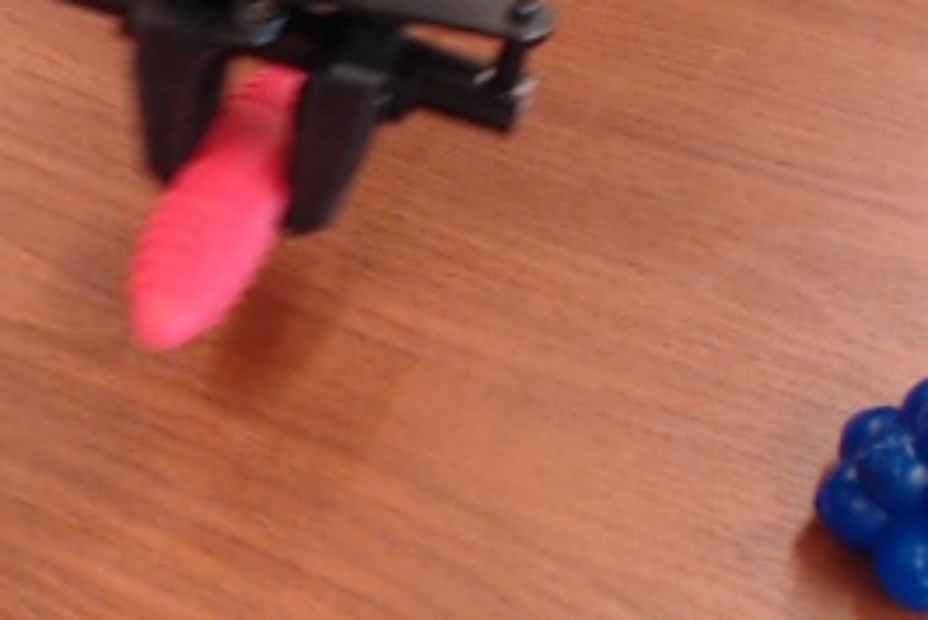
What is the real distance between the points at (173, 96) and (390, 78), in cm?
4.6
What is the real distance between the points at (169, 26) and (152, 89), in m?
0.018
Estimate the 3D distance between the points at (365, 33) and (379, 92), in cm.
1.2
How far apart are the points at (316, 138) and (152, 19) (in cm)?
4.0
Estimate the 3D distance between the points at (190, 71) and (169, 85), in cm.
0.7
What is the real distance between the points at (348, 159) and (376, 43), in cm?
2.6
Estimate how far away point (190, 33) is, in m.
0.413
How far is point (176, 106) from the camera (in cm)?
42.8
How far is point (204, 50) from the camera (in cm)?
41.9
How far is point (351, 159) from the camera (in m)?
0.422
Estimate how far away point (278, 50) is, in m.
0.421
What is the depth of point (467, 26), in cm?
39.9
